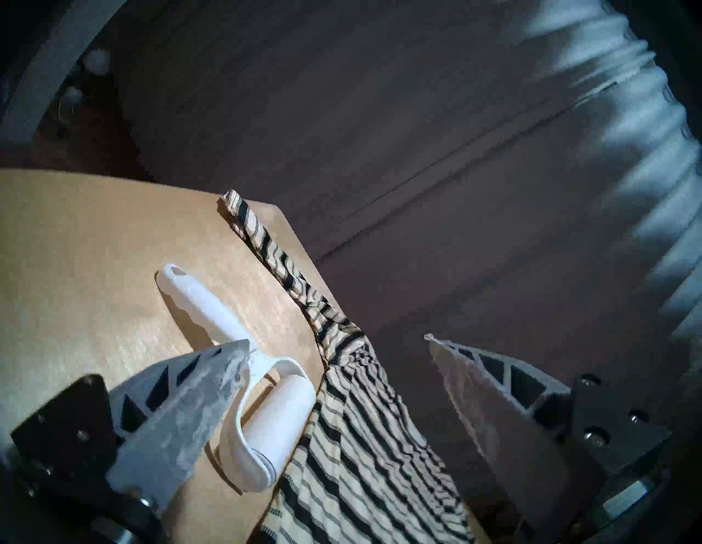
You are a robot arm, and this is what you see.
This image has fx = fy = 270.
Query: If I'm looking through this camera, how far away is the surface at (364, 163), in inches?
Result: approx. 43.1in
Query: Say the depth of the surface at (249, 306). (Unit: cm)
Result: approx. 31.6cm
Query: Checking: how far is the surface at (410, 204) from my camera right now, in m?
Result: approx. 1.102m
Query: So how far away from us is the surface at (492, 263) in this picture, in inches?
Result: approx. 42.6in
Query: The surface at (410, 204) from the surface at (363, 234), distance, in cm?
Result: approx. 23.3cm
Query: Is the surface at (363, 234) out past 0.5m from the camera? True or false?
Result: true
